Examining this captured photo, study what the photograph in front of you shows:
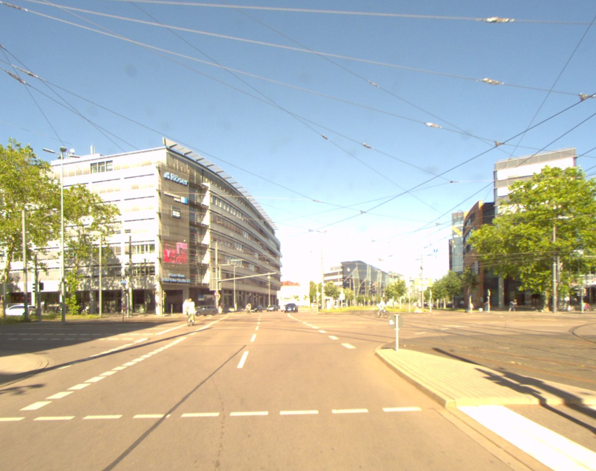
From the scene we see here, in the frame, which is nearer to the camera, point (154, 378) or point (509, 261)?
point (154, 378)

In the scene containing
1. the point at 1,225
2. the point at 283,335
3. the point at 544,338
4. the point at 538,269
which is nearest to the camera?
the point at 544,338

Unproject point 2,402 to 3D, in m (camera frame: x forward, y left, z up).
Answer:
(5.95, 5.48, -3.04)

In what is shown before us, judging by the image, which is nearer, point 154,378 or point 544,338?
point 154,378

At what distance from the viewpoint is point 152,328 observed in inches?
880

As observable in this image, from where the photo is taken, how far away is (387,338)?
49.6 feet

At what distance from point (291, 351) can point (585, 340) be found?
1161cm

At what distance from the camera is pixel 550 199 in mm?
52480

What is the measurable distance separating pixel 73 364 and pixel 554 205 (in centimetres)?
5580

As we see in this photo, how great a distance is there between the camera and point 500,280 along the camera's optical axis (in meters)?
68.5

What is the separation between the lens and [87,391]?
665cm

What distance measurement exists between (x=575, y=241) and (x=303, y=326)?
41.8m

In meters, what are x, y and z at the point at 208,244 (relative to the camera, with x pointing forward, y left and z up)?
(60.48, 15.15, -1.69)

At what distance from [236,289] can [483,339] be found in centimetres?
5676

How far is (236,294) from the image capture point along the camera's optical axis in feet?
221

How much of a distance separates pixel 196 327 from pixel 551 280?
49.7m

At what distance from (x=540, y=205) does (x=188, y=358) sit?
5362 centimetres

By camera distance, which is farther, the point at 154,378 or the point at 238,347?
the point at 238,347

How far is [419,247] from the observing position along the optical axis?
33870mm

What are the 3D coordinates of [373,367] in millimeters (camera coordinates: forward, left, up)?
(8411, -1815, -3217)

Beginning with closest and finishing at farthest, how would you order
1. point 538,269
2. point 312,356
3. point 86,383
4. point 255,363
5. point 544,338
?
1. point 86,383
2. point 255,363
3. point 312,356
4. point 544,338
5. point 538,269

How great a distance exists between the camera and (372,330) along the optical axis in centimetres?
1947

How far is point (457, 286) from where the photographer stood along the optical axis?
239 ft
